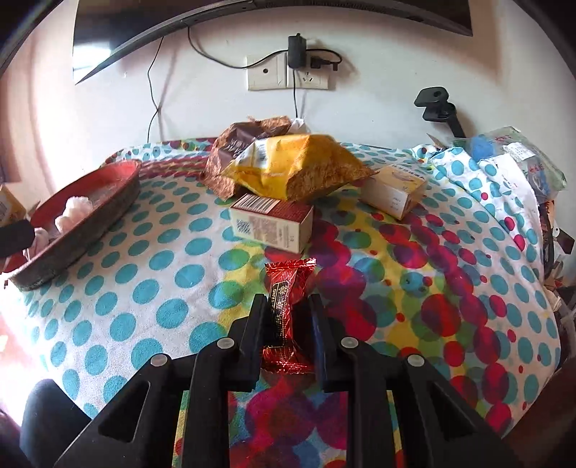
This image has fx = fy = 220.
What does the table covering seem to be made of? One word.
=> Fabric
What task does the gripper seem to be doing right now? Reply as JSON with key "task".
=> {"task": "picking up a small shiny red packet"}
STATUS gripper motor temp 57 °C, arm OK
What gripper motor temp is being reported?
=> 57 °C
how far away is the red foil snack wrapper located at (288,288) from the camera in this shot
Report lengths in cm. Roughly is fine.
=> approx. 12 cm
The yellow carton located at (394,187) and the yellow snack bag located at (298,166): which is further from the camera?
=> the yellow carton
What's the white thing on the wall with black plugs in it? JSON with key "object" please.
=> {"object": "power outlet"}
